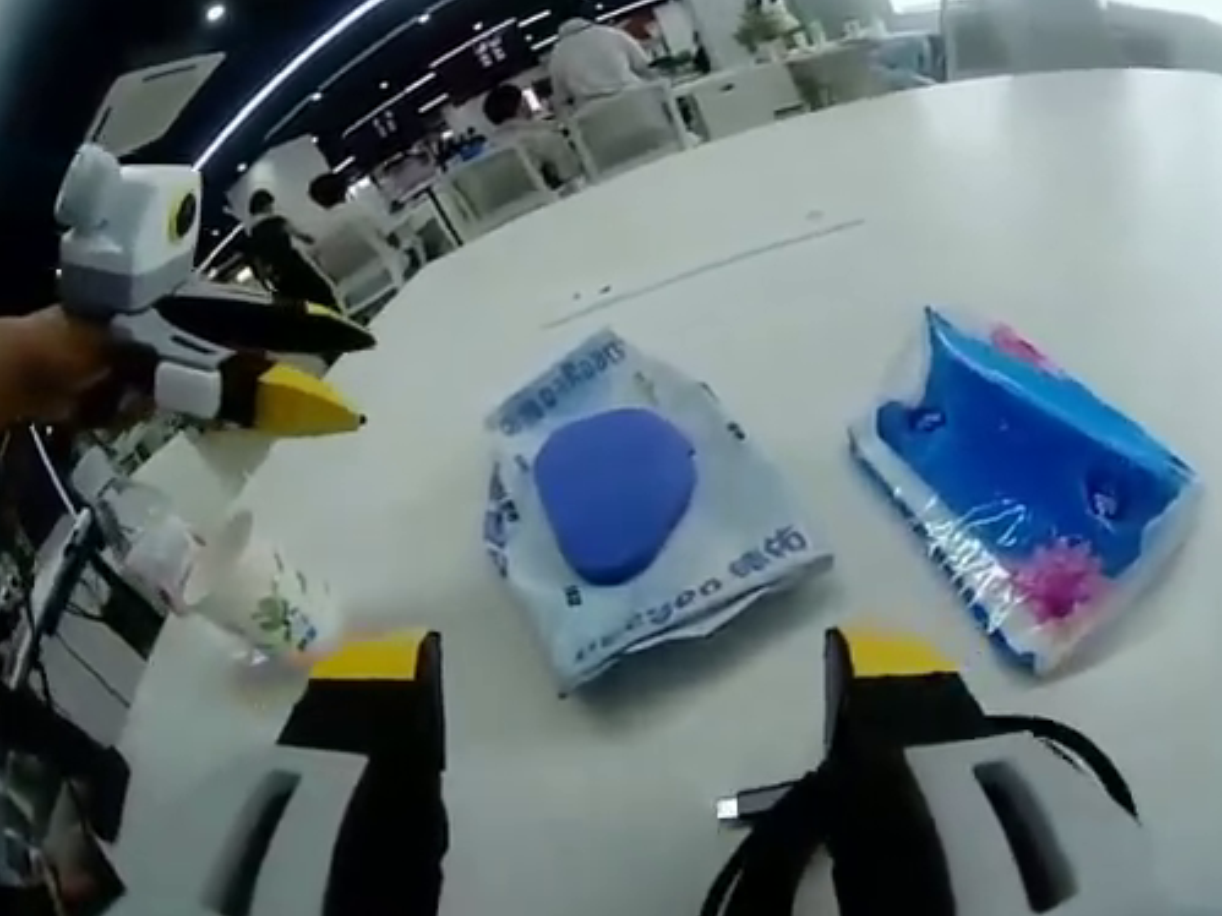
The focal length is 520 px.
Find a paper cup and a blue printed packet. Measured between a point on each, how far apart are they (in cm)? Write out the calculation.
Paper cup: at (243, 586), depth ~ 20.0 cm
Blue printed packet: at (738, 547), depth ~ 18.6 cm
Offset across the image ~ 24.1 cm
Depth offset = 20.0 - 18.6 = 1.4 cm
Total distance = sqrt(offset across the image**2 + depth offset**2) = sqrt(24.1**2 + 1.4**2) = 24.1 cm
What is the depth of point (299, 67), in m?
3.032
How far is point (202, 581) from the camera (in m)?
0.208
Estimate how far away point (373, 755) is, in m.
0.061
